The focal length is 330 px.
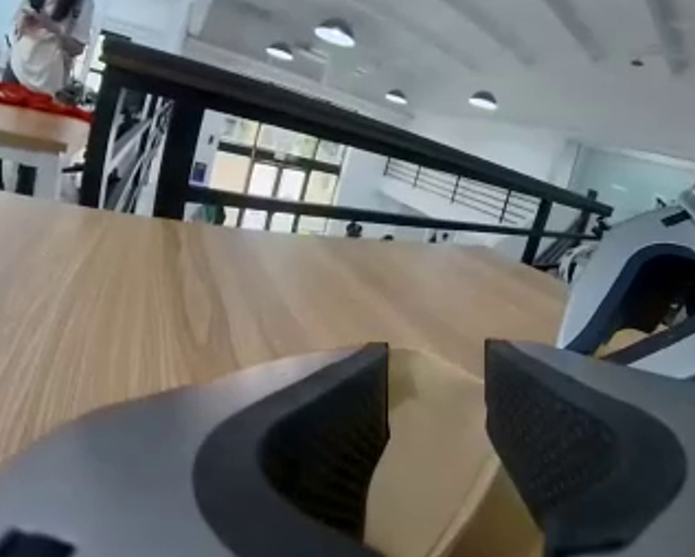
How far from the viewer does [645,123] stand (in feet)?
11.331

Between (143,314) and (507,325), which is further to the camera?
(507,325)

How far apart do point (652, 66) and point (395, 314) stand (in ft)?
20.162

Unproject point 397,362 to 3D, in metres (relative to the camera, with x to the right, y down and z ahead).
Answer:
(0.040, 0.072, 0.287)

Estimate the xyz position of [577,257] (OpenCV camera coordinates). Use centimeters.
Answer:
(92.5, -3.9, 115.9)

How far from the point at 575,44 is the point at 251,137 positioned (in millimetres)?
6539

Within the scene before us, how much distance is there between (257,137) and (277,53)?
5.964 ft

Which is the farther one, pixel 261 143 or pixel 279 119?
pixel 261 143

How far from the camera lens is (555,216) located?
15.060ft

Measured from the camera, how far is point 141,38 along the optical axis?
3.837 metres

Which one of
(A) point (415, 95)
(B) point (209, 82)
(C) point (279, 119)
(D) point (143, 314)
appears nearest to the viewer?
(D) point (143, 314)

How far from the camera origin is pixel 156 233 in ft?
1.604

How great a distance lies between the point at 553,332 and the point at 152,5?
570.4 centimetres

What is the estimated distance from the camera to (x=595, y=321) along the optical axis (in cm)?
12.4

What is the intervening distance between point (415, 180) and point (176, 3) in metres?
5.541

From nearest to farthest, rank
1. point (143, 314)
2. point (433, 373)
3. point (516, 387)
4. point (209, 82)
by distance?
point (516, 387) < point (433, 373) < point (143, 314) < point (209, 82)

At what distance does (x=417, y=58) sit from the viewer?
5718 mm

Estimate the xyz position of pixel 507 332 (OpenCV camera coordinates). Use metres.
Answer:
(0.226, 0.088, 0.458)

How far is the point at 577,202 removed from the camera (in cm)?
139.9

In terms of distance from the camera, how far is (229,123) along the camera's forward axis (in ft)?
21.253

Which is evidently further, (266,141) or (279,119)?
(266,141)

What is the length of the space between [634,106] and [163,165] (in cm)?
616.7

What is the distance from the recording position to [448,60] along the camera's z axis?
18.577 feet
